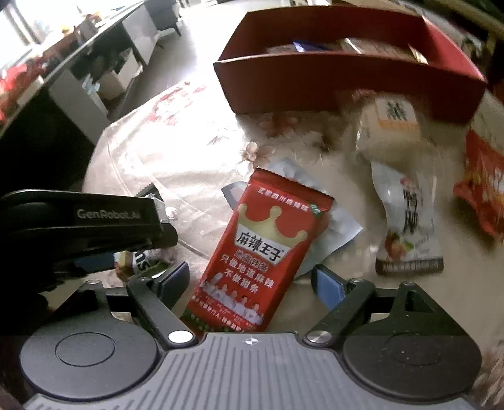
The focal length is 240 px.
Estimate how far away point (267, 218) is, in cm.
14.8
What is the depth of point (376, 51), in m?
0.19
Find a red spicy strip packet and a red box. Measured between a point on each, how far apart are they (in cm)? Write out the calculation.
Red spicy strip packet: pixel (277, 218), depth ~ 14.6 cm
Red box: pixel (258, 81), depth ~ 19.2 cm
Gap in the image plane ~ 12.4 cm
Depth gap = 19.2 - 14.6 = 4.6 cm
Straight-line distance = sqrt(gap in the image plane**2 + depth gap**2) = sqrt(12.4**2 + 4.6**2) = 13.2 cm
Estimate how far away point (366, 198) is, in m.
0.17
